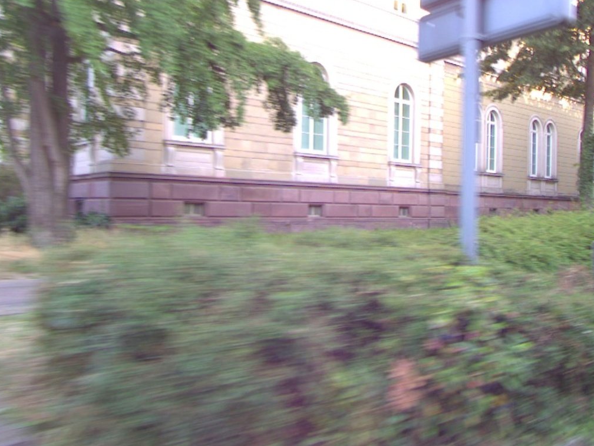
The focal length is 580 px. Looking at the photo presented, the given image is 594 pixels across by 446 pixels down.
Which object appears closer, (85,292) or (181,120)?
(85,292)

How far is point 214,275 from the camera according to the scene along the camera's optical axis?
4.04 m

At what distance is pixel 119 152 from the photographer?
16995 mm

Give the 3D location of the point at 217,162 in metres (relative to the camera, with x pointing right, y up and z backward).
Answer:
(-2.57, 1.91, -19.13)

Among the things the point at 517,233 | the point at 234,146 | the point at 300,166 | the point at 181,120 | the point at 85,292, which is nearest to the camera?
the point at 85,292

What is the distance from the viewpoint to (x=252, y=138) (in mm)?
20066

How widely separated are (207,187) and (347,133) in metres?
6.78

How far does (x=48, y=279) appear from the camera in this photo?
4126 mm

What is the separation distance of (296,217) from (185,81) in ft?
29.7

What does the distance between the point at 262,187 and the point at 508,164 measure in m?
17.2

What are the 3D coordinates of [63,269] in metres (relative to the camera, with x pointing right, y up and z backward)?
(-1.65, -0.31, -4.22)

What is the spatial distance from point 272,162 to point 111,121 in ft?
24.4

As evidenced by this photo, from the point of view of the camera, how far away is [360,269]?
421 centimetres

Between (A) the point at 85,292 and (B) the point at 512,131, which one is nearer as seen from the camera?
(A) the point at 85,292

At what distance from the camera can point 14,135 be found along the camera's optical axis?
1129 cm

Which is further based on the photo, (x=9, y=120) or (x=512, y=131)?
(x=512, y=131)

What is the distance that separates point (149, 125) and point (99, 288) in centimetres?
1452

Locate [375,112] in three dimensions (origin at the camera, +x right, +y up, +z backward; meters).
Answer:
(3.24, 4.38, -23.89)

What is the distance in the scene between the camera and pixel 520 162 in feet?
106

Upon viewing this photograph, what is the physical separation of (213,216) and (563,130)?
84.5 feet

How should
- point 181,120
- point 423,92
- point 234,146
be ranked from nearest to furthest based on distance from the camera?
1. point 181,120
2. point 234,146
3. point 423,92

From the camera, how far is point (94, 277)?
3948 mm

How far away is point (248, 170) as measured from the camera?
1995 cm
